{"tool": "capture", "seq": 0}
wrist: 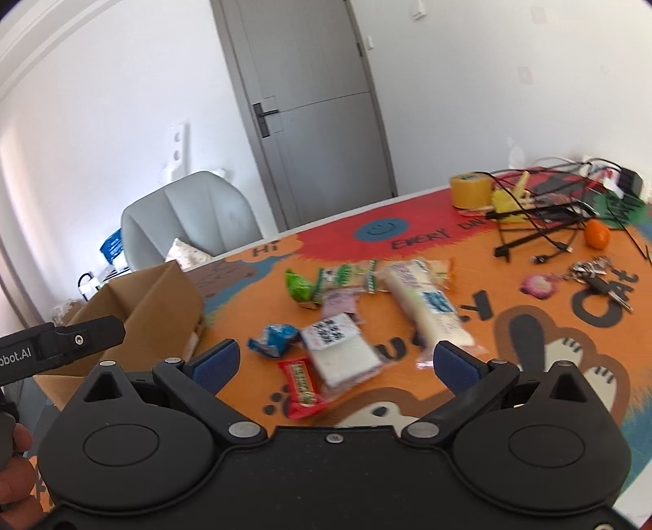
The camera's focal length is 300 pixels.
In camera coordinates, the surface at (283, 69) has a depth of 1620 millimeters.
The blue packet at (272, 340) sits 300 millimeters from the camera.
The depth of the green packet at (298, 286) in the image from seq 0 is 369 millimeters.
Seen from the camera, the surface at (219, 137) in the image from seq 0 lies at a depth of 1730 millimeters.
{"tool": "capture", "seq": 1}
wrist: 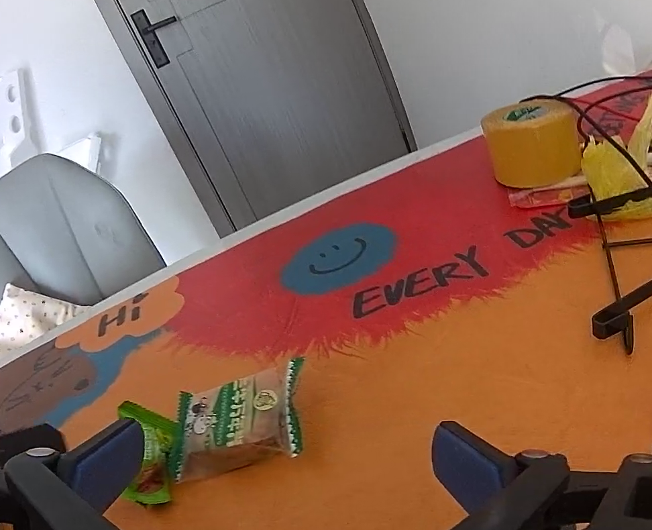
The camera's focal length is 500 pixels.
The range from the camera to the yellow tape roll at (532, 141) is 357 millimeters.
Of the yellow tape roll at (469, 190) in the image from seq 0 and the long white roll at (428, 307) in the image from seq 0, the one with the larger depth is the yellow tape roll.
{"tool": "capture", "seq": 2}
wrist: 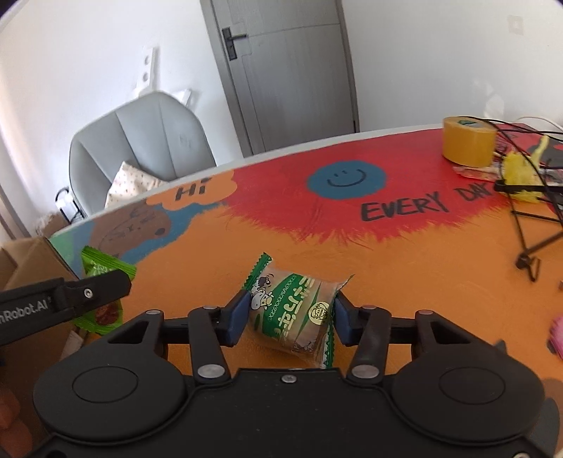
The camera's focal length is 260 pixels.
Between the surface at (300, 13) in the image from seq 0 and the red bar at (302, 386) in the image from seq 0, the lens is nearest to the red bar at (302, 386) in the image from seq 0.
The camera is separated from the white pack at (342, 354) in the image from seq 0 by 257 millimeters.
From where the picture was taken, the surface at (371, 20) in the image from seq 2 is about 1013 millimeters away.
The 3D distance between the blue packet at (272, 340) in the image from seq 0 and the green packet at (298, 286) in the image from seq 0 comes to 89 millimeters.
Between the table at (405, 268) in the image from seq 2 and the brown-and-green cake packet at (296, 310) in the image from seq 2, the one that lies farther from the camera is the table.
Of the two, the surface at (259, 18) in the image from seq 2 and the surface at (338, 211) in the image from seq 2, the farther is the surface at (259, 18) in the image from seq 2.
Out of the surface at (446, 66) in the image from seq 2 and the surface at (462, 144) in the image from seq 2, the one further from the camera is the surface at (446, 66) in the image from seq 2.
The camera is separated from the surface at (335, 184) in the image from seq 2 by 303 millimeters.
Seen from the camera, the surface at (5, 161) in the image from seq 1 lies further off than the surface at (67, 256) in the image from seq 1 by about 657 millimeters.
